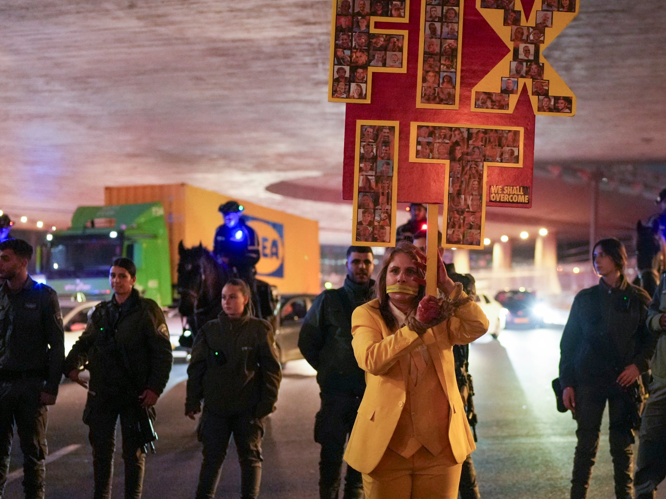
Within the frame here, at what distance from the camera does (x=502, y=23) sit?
4.45m

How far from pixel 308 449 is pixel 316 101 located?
13.5m

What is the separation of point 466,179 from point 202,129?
2118 cm

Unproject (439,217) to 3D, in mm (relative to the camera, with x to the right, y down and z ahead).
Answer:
(583, -171, 4747)

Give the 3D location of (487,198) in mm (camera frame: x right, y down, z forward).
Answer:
(772, -254, 4345)

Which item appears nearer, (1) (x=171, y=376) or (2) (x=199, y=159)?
(1) (x=171, y=376)

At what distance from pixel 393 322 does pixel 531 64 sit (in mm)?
1531

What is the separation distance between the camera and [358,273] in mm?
6048

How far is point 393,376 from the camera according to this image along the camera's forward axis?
3747mm

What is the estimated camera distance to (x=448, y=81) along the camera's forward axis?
171 inches

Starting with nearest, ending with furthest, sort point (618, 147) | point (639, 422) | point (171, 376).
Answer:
1. point (639, 422)
2. point (171, 376)
3. point (618, 147)

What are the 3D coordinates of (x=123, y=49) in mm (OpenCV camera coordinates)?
(-3911, -3757, 17229)

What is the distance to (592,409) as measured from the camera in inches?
229

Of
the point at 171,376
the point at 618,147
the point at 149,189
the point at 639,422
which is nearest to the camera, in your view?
the point at 639,422

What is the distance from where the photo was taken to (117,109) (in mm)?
22500

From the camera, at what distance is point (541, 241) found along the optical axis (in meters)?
60.4

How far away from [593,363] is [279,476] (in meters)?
3.30

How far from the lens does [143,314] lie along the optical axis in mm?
6518

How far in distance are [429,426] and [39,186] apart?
36.0 metres

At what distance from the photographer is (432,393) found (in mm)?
3753

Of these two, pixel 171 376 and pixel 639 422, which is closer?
pixel 639 422

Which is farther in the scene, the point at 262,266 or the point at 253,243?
the point at 262,266

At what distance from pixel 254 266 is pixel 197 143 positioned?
16966mm
